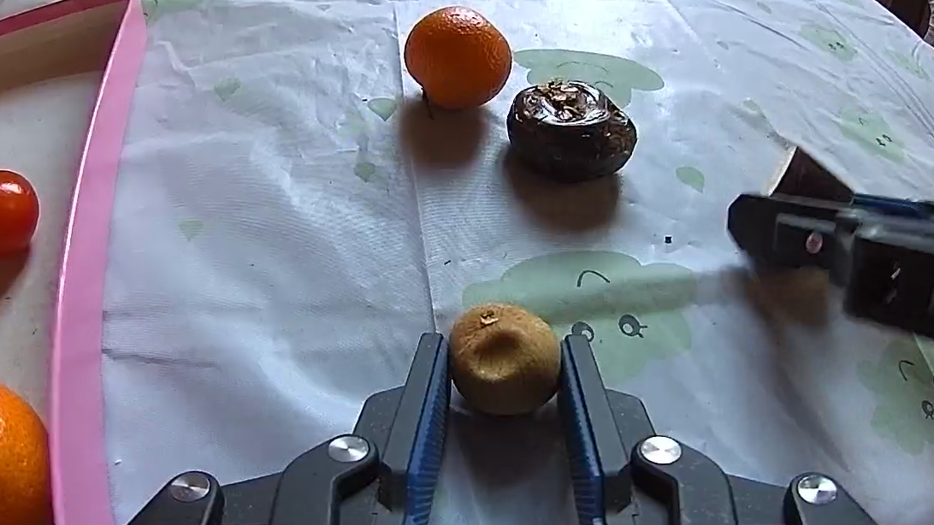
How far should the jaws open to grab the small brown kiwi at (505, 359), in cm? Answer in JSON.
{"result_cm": 2.3}
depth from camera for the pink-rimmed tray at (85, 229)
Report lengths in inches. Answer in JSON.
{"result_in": 4.1}
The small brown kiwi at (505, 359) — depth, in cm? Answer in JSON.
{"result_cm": 10.7}
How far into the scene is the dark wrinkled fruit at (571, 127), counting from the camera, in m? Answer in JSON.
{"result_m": 0.163}
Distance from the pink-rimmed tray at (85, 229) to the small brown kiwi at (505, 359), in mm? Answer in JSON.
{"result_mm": 111}
